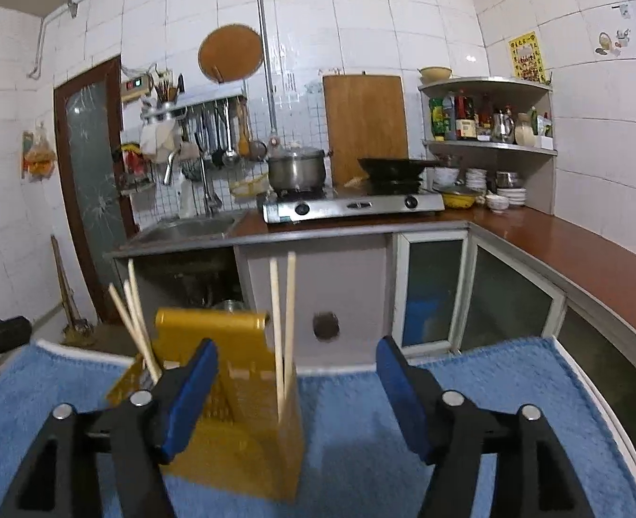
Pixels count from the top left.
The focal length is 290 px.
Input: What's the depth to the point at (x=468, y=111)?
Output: 119.1 cm.
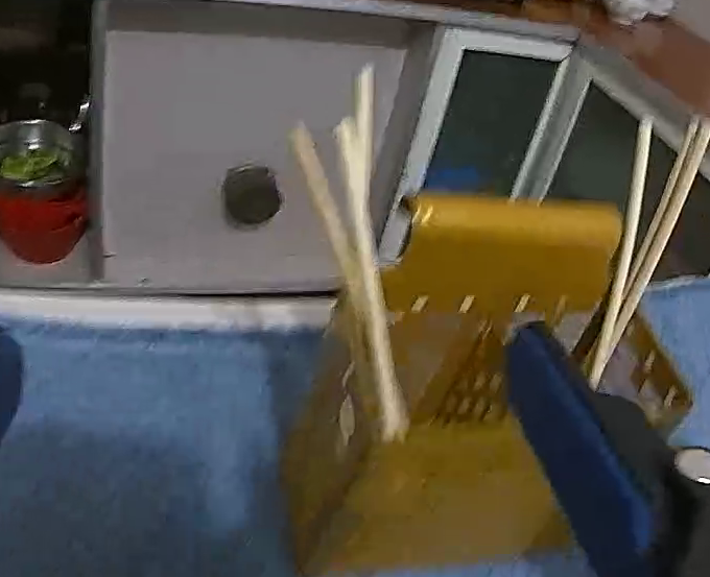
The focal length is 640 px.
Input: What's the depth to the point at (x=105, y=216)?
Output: 119.3 cm.
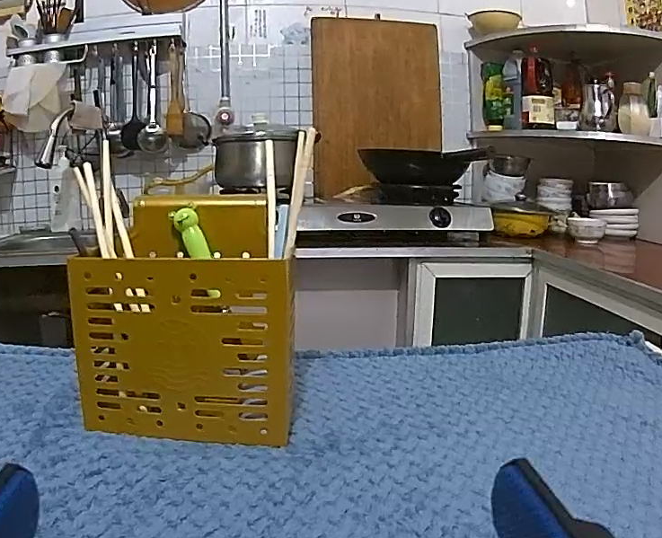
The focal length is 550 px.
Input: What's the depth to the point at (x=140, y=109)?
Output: 161.5 cm.
